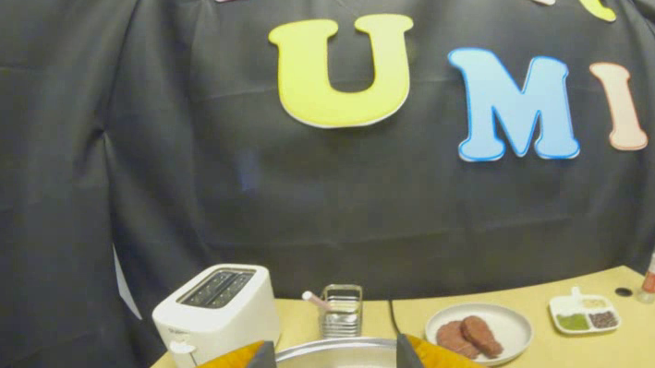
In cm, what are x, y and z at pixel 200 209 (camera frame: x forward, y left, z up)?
(71.7, 33.2, -7.3)

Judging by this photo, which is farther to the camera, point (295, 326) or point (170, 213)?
point (170, 213)

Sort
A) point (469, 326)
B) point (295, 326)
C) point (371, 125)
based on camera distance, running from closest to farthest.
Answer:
point (469, 326), point (295, 326), point (371, 125)

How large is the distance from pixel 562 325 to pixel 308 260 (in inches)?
24.26

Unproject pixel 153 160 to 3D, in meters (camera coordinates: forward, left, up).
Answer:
(0.709, 0.476, 0.080)

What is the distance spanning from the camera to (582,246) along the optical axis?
24.21 inches

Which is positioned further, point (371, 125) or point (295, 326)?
point (371, 125)

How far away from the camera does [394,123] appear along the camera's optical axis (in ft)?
2.154

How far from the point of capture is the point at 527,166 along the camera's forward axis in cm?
62.8

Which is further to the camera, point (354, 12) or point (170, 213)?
point (170, 213)

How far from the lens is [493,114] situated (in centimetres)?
63.1

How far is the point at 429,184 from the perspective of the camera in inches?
26.19

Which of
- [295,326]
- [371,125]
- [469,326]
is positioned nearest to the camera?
[469,326]

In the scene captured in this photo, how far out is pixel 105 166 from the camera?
0.674 m

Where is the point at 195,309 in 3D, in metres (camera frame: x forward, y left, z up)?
(0.364, 0.195, -0.204)

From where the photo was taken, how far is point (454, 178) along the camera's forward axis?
657 millimetres

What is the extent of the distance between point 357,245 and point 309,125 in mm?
343

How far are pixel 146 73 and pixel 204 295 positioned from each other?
2.325 feet

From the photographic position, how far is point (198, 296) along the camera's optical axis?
409 mm

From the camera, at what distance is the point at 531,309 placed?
0.489 meters

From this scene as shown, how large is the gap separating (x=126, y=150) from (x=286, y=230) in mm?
541

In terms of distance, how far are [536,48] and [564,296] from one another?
74.9 centimetres

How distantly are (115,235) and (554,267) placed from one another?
4.215 ft
